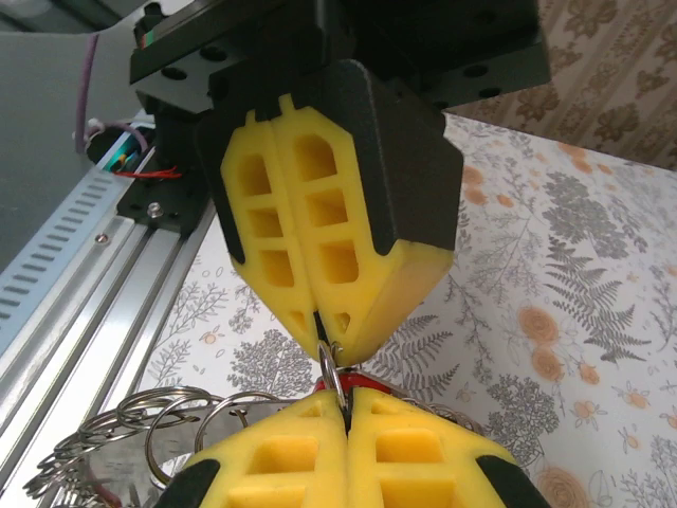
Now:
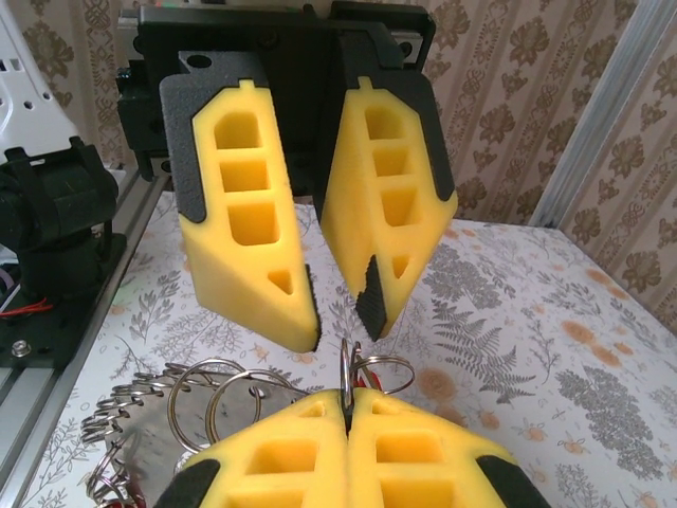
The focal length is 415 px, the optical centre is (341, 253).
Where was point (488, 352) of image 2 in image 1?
[601, 305]
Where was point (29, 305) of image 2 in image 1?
[161, 170]
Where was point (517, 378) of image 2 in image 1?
[629, 339]
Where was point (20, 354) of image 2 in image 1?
[154, 215]
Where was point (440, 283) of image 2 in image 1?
[562, 220]
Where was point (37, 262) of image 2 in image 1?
[170, 130]
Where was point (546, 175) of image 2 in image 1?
out of view
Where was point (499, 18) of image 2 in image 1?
out of view
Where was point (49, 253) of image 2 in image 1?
[183, 123]
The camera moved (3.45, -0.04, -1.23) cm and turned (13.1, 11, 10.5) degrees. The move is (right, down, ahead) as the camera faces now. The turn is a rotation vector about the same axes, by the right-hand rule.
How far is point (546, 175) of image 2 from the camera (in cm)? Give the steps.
In image 1: out of view, so can't triangulate
Estimated depth ≈ 80.0 cm
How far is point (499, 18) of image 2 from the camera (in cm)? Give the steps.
In image 1: out of view, so can't triangulate
Estimated depth ≈ 62.8 cm
